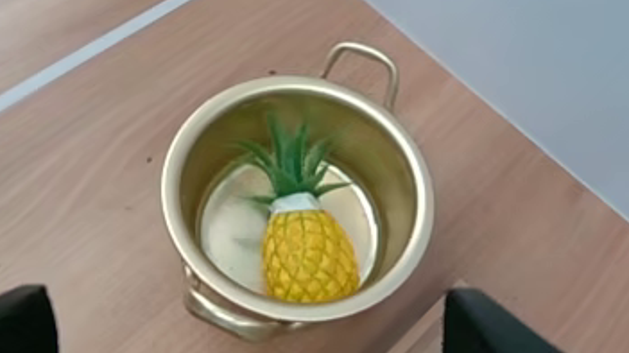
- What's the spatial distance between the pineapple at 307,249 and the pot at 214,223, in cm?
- Around 8.4cm, point to point.
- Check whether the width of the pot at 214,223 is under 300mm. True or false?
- true
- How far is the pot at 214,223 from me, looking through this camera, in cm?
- Estimated at 46.8cm.
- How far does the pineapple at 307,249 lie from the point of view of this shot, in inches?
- I'd say 16.4in.
